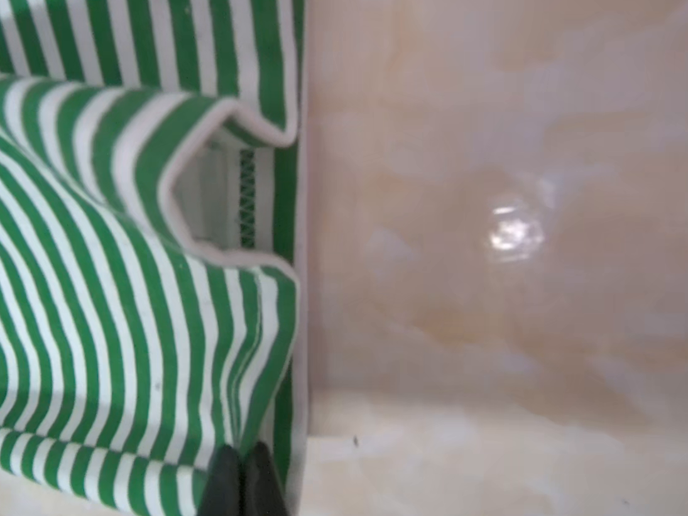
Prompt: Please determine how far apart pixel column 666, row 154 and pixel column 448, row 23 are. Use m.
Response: Roughly 0.041 metres.

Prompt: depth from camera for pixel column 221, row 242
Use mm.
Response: 90 millimetres.

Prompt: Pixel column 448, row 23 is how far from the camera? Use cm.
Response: 7.6 centimetres or so.

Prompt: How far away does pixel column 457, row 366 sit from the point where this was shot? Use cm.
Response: 10.5 centimetres.

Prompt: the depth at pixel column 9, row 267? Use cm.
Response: I'd say 10.2 centimetres.

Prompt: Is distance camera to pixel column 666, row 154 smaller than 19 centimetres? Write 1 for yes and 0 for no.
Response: 1

